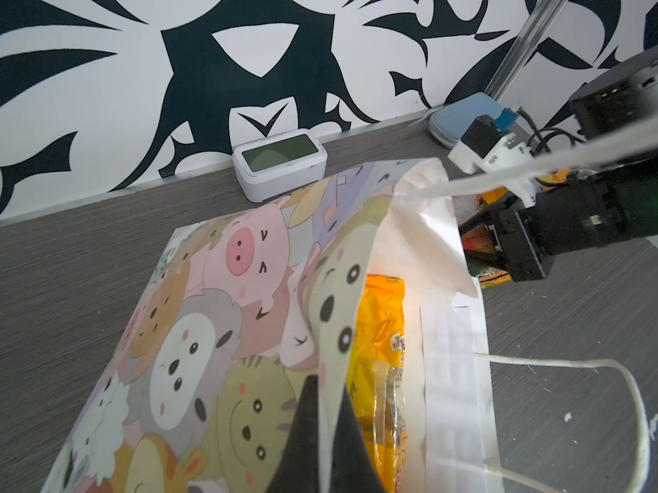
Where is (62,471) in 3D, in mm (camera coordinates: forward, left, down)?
(181, 175, 137)

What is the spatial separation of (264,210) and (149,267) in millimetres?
273

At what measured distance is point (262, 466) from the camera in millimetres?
102

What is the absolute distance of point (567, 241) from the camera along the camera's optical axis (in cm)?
24.6

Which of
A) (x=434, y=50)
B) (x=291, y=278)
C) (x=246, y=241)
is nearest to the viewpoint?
(x=291, y=278)

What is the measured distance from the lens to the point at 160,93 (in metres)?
0.348

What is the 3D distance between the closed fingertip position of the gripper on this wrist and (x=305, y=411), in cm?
2.0

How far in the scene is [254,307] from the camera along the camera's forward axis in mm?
132

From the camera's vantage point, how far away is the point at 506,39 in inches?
23.08

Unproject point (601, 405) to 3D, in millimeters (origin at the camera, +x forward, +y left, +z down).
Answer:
(354, -330, 181)

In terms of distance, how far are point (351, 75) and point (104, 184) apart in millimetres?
425

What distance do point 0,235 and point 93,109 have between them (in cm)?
19.1

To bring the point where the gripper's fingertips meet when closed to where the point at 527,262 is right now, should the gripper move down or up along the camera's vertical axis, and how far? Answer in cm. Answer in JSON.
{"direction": "up", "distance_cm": 3.4}

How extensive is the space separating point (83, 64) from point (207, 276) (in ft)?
1.020

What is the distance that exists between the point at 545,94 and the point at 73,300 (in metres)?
0.917

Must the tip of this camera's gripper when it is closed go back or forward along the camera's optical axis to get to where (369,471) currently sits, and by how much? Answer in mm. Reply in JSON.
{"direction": "back", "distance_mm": 35}

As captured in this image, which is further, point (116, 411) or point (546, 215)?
point (546, 215)

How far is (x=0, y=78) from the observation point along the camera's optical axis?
0.266 metres

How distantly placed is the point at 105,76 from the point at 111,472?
36.8cm

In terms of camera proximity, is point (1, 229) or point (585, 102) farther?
point (1, 229)

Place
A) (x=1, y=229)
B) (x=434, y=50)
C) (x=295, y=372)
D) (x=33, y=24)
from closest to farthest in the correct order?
(x=295, y=372) < (x=33, y=24) < (x=1, y=229) < (x=434, y=50)

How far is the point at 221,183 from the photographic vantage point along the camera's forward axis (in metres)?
0.424

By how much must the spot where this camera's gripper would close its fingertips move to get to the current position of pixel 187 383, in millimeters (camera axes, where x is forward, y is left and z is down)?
(42, 67, 17)

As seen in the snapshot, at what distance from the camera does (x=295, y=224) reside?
13.7cm

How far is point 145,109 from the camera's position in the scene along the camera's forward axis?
0.353m

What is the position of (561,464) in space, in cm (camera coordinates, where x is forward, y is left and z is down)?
(31.8, -25.3, 22.2)
